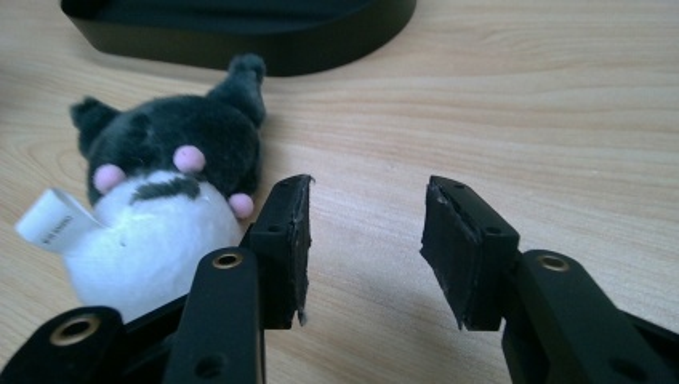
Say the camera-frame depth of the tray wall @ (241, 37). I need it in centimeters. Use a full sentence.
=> From where the picture was taken, the tray wall @ (241, 37) is about 20.0 centimeters away.
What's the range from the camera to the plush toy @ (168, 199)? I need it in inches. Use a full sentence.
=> Seen from the camera, the plush toy @ (168, 199) lies at a depth of 4.5 inches.
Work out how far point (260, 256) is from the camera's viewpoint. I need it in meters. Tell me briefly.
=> Point (260, 256) sits 0.073 meters from the camera.
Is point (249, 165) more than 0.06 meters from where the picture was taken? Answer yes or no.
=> Yes
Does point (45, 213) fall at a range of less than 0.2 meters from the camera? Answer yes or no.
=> Yes
